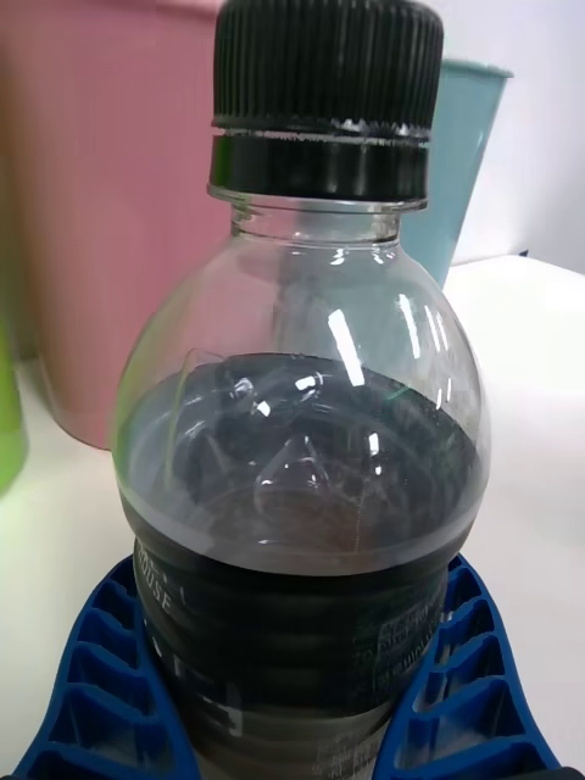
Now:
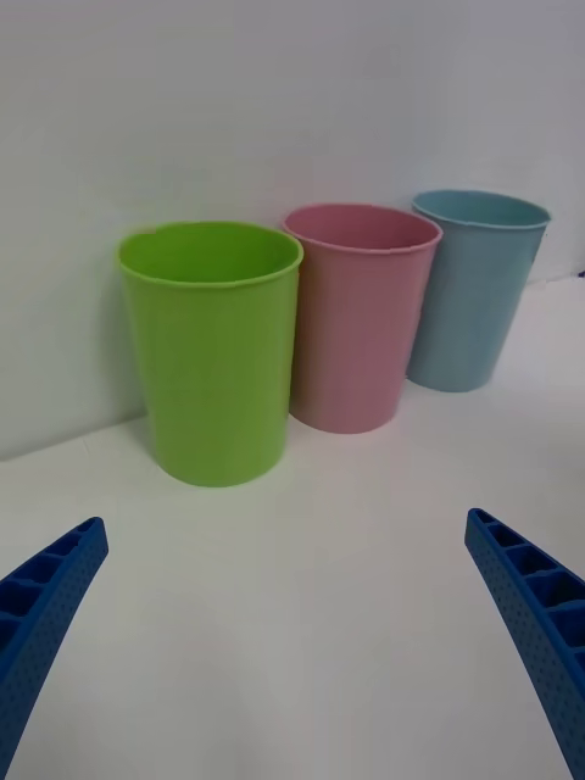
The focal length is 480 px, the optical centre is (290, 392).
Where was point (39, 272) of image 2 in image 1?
out of view
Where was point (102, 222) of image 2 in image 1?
out of view
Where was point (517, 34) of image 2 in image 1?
out of view
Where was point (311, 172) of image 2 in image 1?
out of view
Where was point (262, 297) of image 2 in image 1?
out of view
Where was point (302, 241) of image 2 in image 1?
out of view
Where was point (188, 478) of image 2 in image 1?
out of view
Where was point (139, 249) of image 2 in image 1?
out of view
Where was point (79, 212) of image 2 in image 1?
out of view
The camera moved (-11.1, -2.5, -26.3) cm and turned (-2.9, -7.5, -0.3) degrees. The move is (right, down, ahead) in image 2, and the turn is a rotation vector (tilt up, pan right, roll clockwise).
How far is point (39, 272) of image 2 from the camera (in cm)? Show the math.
Same point in image 1: out of view, so can't triangulate
Estimated depth: about 44.5 cm
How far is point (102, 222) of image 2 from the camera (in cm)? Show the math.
Same point in image 1: out of view, so can't triangulate
Estimated depth: about 45.2 cm
